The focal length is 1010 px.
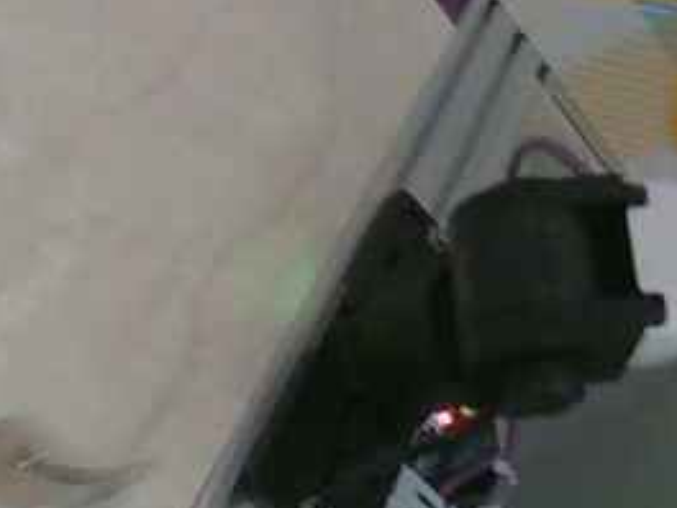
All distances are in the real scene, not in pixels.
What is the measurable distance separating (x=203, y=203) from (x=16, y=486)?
6.08 inches

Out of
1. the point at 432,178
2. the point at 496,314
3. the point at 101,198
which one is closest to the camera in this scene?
the point at 496,314

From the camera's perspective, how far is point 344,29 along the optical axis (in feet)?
1.843

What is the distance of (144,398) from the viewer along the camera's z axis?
15.46 inches

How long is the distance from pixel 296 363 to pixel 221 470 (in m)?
0.066

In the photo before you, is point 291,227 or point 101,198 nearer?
point 101,198

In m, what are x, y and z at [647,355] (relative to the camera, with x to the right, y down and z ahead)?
(0.114, 0.038, 0.369)

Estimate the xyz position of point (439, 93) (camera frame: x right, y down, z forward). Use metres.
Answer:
(0.060, -0.094, 0.606)

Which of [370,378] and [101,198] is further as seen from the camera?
[370,378]

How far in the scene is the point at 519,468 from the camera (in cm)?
54.4

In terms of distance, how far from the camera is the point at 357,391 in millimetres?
448

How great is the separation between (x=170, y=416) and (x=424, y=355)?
10.6cm

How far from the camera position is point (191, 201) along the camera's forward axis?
17.47 inches

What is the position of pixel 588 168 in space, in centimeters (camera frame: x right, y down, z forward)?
(17.4, -5.9, 70.5)

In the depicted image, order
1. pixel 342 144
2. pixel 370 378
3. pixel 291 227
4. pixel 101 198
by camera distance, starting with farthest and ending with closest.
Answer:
1. pixel 342 144
2. pixel 291 227
3. pixel 370 378
4. pixel 101 198

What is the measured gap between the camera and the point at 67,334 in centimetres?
37.9

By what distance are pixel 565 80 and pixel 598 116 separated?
0.118 feet

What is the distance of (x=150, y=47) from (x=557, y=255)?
0.207 m

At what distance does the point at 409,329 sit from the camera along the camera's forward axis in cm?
42.0

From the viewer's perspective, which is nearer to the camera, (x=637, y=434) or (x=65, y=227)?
(x=65, y=227)

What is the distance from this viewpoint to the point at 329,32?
21.63 inches

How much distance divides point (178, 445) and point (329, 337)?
9.3cm

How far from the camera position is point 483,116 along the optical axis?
630mm
